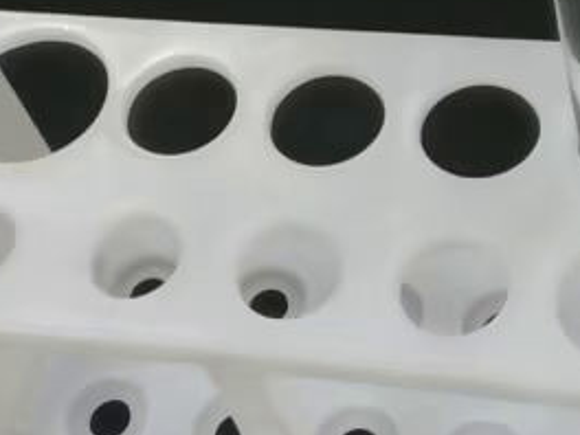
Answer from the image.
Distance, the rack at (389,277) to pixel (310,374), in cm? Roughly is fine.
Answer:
2 centimeters
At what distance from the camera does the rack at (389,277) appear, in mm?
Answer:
226 millimeters
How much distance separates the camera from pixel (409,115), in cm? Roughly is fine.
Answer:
24 centimeters
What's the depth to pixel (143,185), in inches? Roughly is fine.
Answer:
10 inches
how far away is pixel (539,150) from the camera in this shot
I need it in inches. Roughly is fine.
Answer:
9 inches
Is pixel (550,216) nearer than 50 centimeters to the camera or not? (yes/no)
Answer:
Yes
